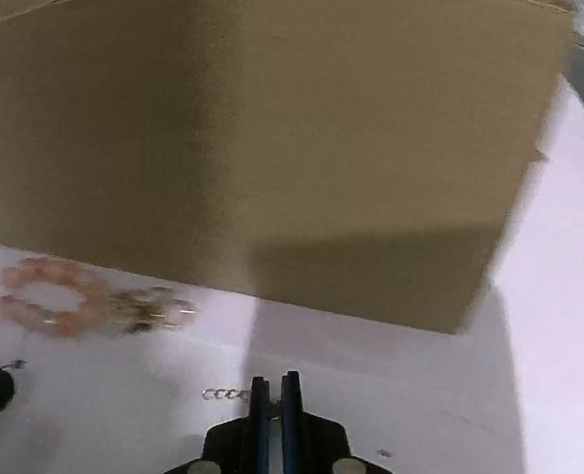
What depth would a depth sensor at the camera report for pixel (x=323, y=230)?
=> 12.5 cm
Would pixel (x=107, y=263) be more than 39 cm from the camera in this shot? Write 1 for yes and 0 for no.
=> 0
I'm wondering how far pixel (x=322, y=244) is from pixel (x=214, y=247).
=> 3.8 cm
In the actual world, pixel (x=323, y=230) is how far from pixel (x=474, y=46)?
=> 6.9 cm
